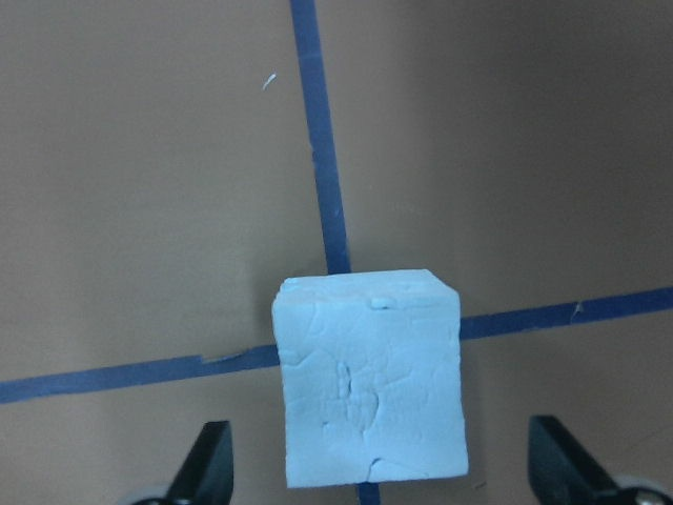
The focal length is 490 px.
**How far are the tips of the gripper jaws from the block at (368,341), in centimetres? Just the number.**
3

